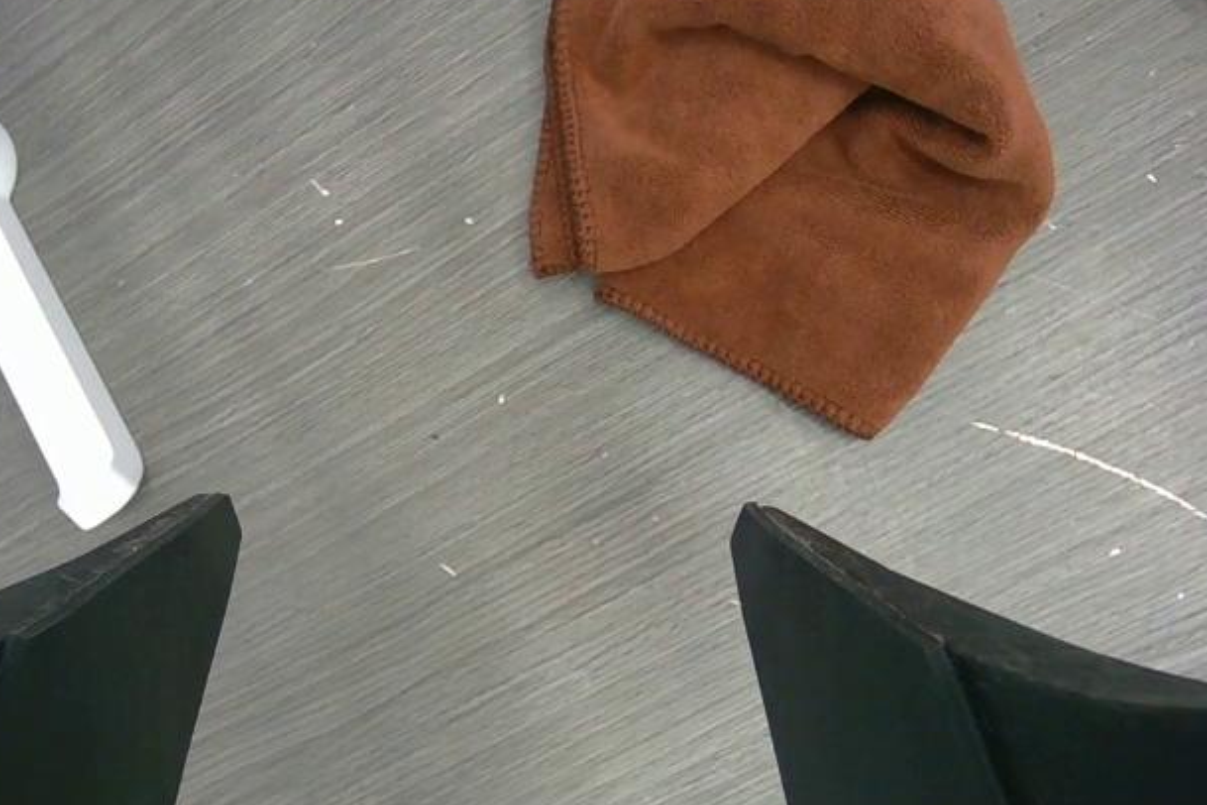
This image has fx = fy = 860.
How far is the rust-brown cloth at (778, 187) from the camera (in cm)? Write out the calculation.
Physical size ≈ 17.2 cm
Endpoints: (536, 187), (1053, 187)
Size in pixels = 1053 − 536 = 517 px
Distance from the camera = focal length × physical size / size in pixels = 860 × 17.2 / 517 = 28.6 cm
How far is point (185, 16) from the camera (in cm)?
38.1
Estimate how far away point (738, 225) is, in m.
0.30
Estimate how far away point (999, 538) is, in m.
0.29
